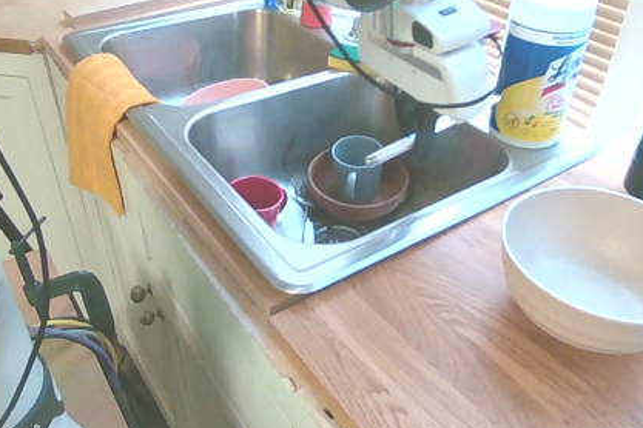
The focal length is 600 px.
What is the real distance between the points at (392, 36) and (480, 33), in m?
0.092
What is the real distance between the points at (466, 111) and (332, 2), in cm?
17.4
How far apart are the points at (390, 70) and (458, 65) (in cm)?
13.5
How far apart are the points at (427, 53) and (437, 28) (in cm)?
3.5
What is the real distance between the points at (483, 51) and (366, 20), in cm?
17.1
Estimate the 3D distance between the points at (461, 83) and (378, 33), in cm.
15.1
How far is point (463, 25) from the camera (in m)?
0.572
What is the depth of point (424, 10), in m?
0.588
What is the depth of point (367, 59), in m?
0.741
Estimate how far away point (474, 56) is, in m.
0.581
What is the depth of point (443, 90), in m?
0.623
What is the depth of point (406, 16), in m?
0.594
